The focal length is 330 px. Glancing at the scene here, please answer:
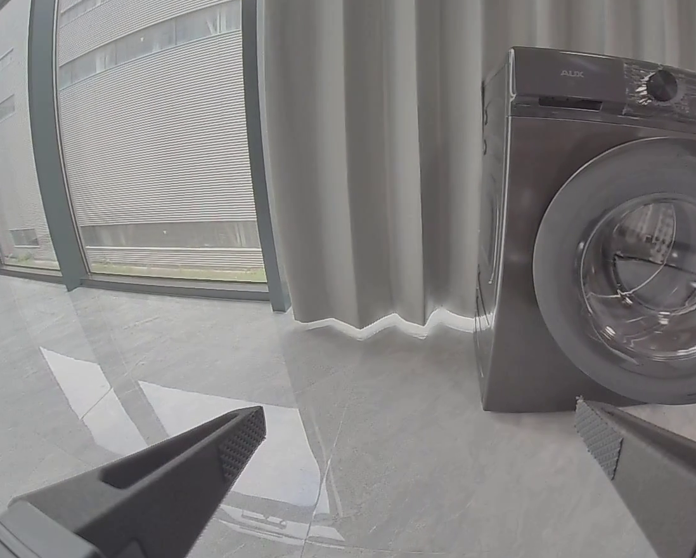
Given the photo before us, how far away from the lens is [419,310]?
3.748 feet

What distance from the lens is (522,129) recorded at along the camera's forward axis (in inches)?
18.83

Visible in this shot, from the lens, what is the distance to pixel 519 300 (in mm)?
618

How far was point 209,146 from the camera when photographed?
4.357 ft

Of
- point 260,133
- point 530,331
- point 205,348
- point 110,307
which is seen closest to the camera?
point 530,331

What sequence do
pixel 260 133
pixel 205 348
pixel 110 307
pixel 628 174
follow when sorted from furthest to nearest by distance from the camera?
pixel 110 307, pixel 205 348, pixel 260 133, pixel 628 174

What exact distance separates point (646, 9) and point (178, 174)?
1954 millimetres

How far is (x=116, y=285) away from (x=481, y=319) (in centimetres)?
191.0

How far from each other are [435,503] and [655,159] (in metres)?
0.812

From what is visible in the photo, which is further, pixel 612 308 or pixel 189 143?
pixel 189 143

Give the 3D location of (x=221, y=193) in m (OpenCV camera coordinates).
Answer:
(-0.572, -0.365, 1.426)

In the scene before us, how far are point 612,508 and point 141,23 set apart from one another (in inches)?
91.57

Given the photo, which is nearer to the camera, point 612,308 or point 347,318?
point 612,308

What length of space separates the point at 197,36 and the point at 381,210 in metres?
1.079

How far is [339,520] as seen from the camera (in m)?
0.597

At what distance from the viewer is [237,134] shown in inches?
49.79

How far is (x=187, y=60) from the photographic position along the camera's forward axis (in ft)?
3.875

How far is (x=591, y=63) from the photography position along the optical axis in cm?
39.1

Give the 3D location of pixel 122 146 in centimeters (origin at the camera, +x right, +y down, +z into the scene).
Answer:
(-116.6, -62.6, 146.0)

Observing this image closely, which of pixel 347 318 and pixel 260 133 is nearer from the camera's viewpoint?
pixel 260 133

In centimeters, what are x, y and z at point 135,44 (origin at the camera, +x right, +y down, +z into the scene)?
(-105.5, -104.4, 121.2)

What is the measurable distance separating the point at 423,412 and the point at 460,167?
2.349ft

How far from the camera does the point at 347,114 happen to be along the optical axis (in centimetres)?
88.6
